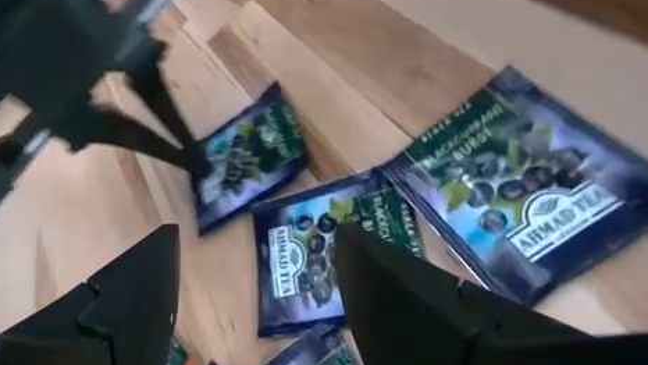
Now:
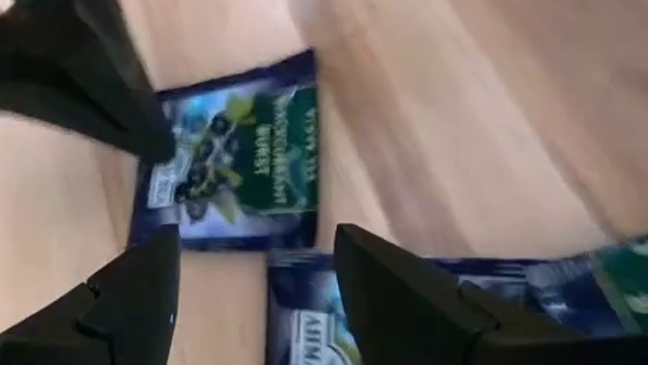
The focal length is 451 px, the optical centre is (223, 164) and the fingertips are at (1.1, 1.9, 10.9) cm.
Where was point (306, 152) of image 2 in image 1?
[293, 126]
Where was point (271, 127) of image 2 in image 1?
[267, 125]
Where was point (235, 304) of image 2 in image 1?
[237, 252]
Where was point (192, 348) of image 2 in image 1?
[215, 291]
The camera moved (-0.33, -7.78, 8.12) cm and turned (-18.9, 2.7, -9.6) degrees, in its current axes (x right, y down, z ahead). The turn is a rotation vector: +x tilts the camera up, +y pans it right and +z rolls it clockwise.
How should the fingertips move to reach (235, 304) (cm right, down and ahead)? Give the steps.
In image 1: (237, 252)
Lens distortion: small
With the camera's turn undone = (237, 252) rotated by (18.9, -2.7, 9.6) degrees = (213, 102)
Parallax in y = 102 - 304 = -202 px
Pixels from centre = 102 - 164 = -62 px
Depth = (focal length * move down - pixels from centre * move ahead) / parallax = (451 * (-7.78) - (-62) * 8.12) / (-202) = (-3508.78 - (-503.44)) / (-202) = -3005.34 / (-202) = 14.9 cm
Right of the camera = (x - centre x) * depth / focal length = (235 - 223) * 14.9 / 451 = 0.4 cm
Down from the camera = (y - centre y) * depth / focal length = (304 - 164) * 14.9 / 451 = 4.6 cm
Offset = (right, down, depth) - fingertips = (0.4, 4.6, 14.9) - (1.1, 1.9, 10.9) = (-0.7, 2.7, 4.0) cm
Between the fingers? no
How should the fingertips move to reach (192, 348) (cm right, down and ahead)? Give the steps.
In image 1: (215, 291)
Lens distortion: small
With the camera's turn undone = (215, 291) rotated by (18.9, -2.7, 9.6) degrees = (186, 135)
Parallax in y = 135 - 348 = -213 px
Pixels from centre = 135 - 164 = -29 px
Depth = (focal length * move down - pixels from centre * move ahead) / parallax = (451 * (-7.78) - (-29) * 8.12) / (-213) = (-3508.78 - (-235.48)) / (-213) = -3273.3 / (-213) = 15.4 cm
Right of the camera = (x - centre x) * depth / focal length = (192 - 223) * 15.4 / 451 = -1.1 cm
Down from the camera = (y - centre y) * depth / focal length = (348 - 164) * 15.4 / 451 = 6.3 cm
Offset = (right, down, depth) - fingertips = (-1.1, 6.3, 15.4) - (1.1, 1.9, 10.9) = (-2.2, 4.4, 4.5) cm
Between the fingers? no
